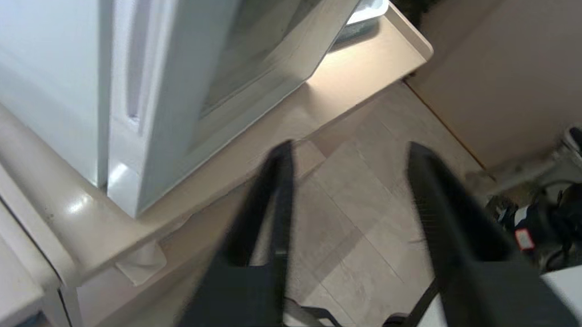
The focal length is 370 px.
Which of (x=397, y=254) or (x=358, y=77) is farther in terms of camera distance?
(x=397, y=254)

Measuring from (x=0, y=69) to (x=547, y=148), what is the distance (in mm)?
2110

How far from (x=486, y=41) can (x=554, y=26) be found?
31.7 cm

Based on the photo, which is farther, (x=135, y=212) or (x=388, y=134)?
(x=388, y=134)

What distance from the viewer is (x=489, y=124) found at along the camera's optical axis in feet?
6.947

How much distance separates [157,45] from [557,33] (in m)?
2.072

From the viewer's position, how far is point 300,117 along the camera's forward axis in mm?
627

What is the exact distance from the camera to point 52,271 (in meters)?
0.360

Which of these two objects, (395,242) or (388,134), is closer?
(395,242)

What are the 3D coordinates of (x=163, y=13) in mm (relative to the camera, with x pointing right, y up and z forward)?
(-66, 78, 202)

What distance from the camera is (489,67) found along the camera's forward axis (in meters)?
1.977

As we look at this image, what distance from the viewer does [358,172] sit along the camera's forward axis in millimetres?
1838

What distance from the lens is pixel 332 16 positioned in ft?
1.553

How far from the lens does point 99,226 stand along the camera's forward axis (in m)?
0.418

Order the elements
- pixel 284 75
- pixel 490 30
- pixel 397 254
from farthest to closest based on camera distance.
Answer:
1. pixel 490 30
2. pixel 397 254
3. pixel 284 75

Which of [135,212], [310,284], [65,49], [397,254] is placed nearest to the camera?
[65,49]

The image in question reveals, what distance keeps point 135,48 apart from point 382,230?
65.03 inches

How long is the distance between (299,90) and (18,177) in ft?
1.349

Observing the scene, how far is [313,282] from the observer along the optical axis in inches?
58.44

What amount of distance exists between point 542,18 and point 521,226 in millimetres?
1546

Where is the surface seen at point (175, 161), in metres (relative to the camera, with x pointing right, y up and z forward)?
(-0.116, 0.001, 0.389)

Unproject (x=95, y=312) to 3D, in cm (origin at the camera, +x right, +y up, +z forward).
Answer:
(-40.3, -30.9, 80.3)

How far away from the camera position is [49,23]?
0.256 meters
